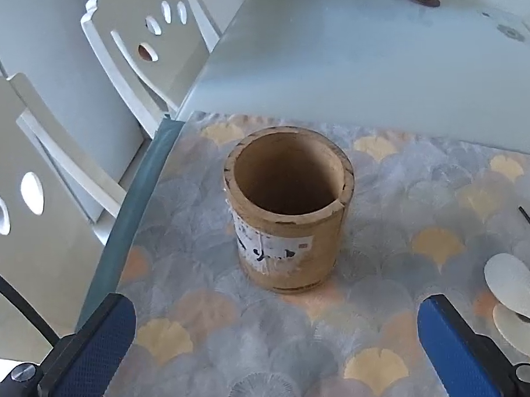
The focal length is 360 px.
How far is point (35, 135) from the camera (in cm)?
37.8
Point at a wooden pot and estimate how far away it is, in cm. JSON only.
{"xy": [288, 178], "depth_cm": 30.6}
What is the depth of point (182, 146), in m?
0.436
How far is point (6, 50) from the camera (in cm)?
66.4
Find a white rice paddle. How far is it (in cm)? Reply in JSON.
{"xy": [511, 281], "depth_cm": 30.5}
